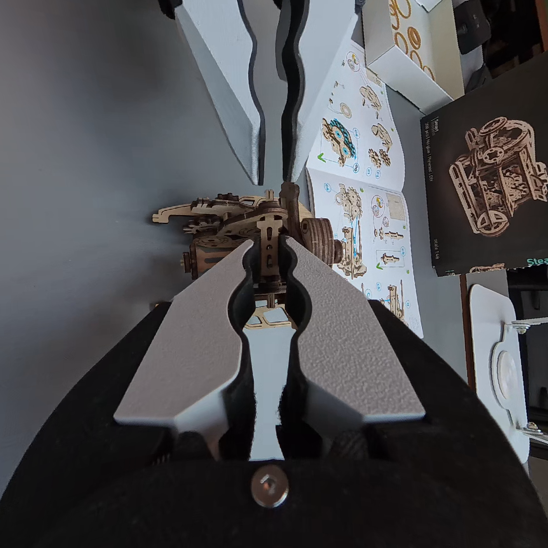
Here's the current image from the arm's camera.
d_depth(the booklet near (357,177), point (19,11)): 144 mm
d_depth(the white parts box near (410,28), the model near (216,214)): 243 mm
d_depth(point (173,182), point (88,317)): 33 mm
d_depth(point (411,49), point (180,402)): 326 mm
